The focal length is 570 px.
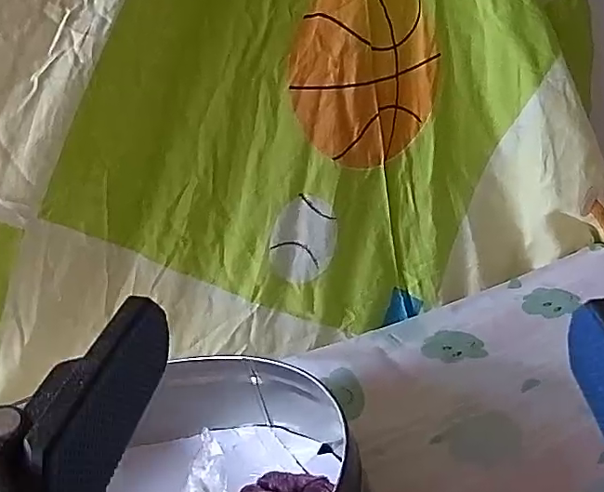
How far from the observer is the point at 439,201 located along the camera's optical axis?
48.0 centimetres

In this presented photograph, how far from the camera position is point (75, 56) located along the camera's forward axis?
1.272 feet

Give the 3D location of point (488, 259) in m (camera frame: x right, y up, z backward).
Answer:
(0.168, -0.016, -0.502)

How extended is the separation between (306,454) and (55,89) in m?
0.307

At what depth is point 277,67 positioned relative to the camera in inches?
17.47

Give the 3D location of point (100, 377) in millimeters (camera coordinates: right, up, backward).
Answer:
(-35, -23, -93)

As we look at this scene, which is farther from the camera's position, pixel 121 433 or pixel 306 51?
pixel 306 51

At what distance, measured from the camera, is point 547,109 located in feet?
1.451

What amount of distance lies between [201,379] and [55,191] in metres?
0.184

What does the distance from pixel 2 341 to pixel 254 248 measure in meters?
0.235

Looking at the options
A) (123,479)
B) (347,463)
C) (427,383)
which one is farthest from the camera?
(427,383)

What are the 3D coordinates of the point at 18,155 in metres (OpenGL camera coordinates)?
(-0.219, 0.060, -0.396)

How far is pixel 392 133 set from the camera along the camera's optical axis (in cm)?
46.7

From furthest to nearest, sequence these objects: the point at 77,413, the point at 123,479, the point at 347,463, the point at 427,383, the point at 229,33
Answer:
the point at 229,33
the point at 427,383
the point at 123,479
the point at 347,463
the point at 77,413

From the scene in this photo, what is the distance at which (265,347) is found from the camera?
18.99 inches

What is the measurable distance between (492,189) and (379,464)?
0.927 feet

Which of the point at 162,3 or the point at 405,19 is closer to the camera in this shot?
the point at 162,3

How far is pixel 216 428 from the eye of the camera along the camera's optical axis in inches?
14.75

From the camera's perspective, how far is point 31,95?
389 millimetres

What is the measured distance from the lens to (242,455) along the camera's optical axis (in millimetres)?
343

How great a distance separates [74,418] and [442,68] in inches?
17.41

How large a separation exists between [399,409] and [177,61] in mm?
303

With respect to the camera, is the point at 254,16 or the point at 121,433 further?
the point at 254,16
